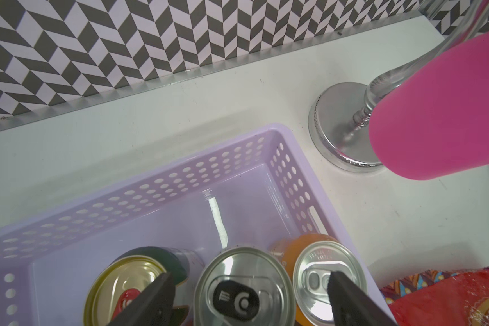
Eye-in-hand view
In which direction and by how much should the end effector translate sideways to align with the pale-lilac perforated basket at 241,193 (inches)?
0.1 inches to the right.
How far must I push the gripper forward so the fingertips line up with the pale-lilac perforated basket at 241,193 (inches)?
6.2 inches.
What is the projected distance from the fingertips to the barcode can at 135,269 along the approach direction (inches)?
0.9 inches.
